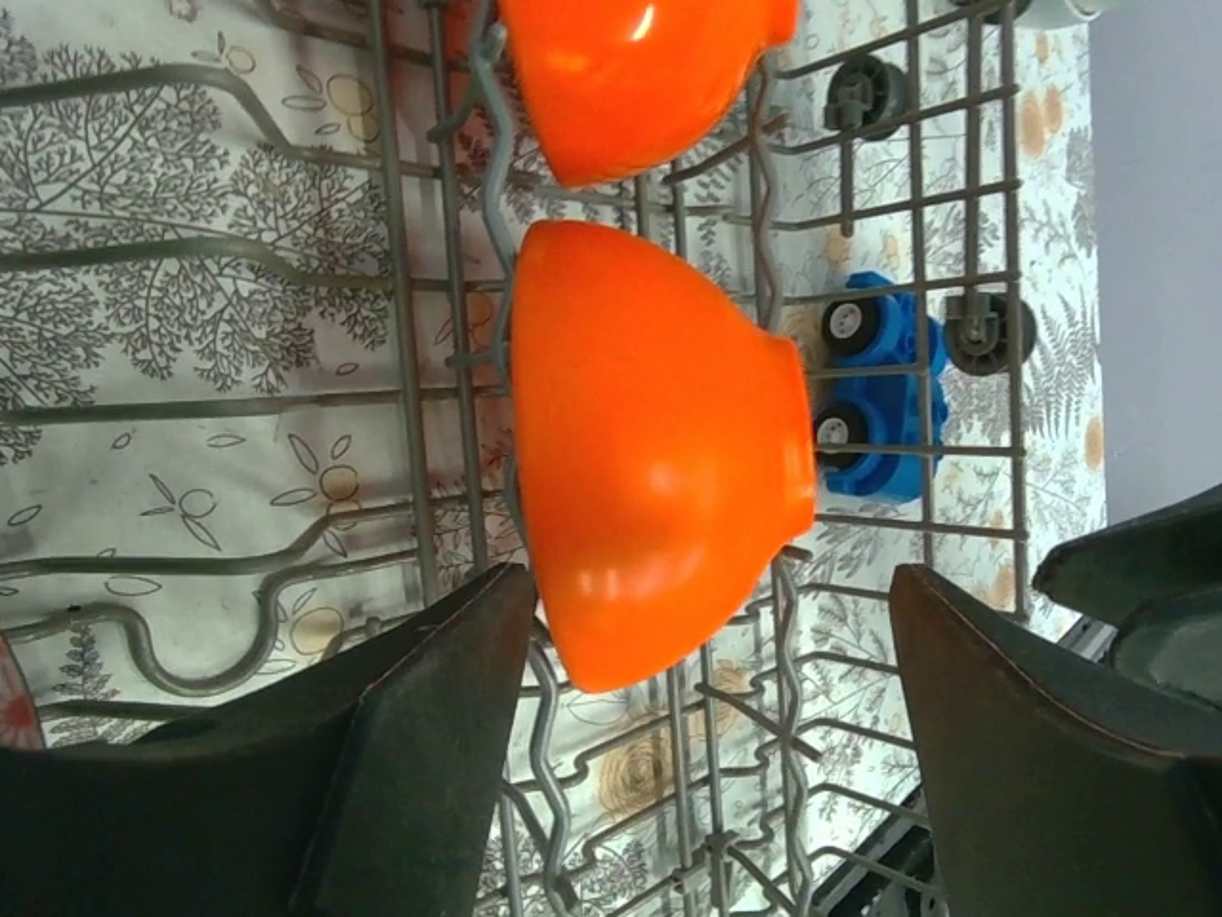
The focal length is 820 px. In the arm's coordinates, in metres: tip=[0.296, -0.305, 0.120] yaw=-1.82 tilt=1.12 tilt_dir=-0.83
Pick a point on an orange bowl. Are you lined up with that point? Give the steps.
Orange bowl: pixel (663, 411)
Spot straight below the gripper: (642, 561)
Gap right in the picture ≈ 0.004 m
Gap up in the picture ≈ 0.029 m
Picture right, in the arm's axes = (cos(yaw), sin(yaw)) = (cos(-1.82), sin(-1.82)) = (-0.247, -0.969)
Picture up, in the arm's axes = (-sin(yaw), cos(yaw)) = (0.969, -0.247)
Move = gap right · picture right + gap up · picture up = 0.004 · (-0.247, -0.969) + 0.029 · (0.969, -0.247) = (0.027, -0.011) m
Target = tip + move = (0.296, -0.305) + (0.027, -0.011) = (0.323, -0.316) m
Length of the move = √(0.027² + (-0.011)²) = 0.029 m
Lined up (within 0.02 m)? 0.029 ≥ 0.02, so no
